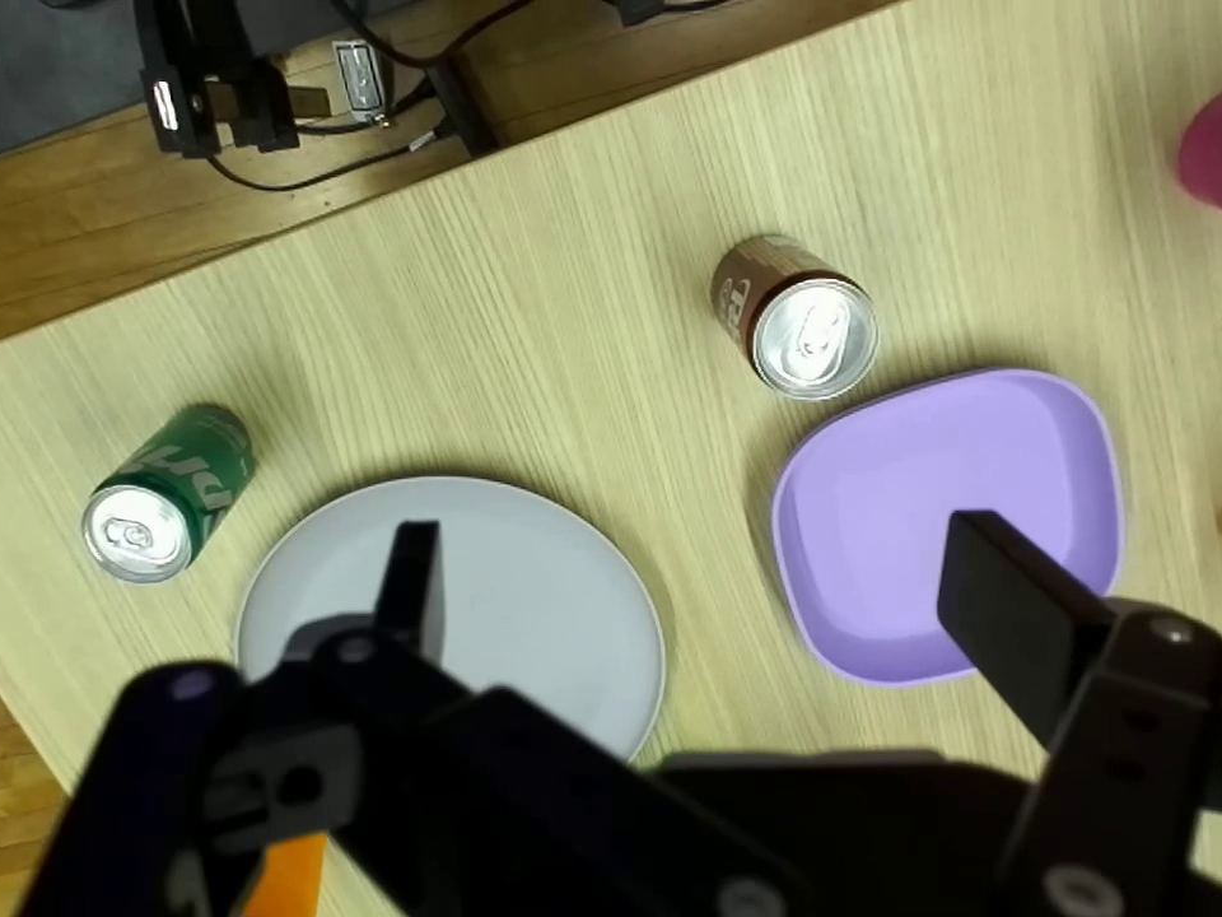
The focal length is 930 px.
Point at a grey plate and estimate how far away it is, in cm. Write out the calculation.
Position in the image: (523, 587)
Endpoints: (266, 556), (664, 642)
Size in pixels = sqrt((664 - 266)^2 + (642 - 556)^2) = 407 px
True size: about 24.9 cm
Depth = focal length * true size / size in pixels = 930 * 24.9 / 407 = 56.9 cm
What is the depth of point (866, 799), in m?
0.093
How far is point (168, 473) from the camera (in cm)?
45.9
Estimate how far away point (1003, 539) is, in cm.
14.5
